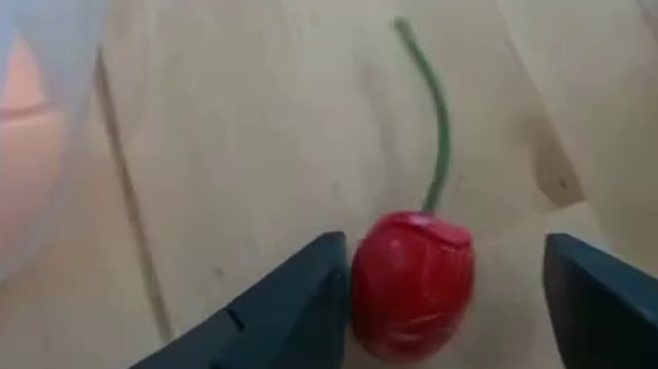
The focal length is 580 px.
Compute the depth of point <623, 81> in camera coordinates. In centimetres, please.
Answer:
approx. 12.3 cm
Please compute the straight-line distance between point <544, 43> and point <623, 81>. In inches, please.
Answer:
approx. 0.8 in
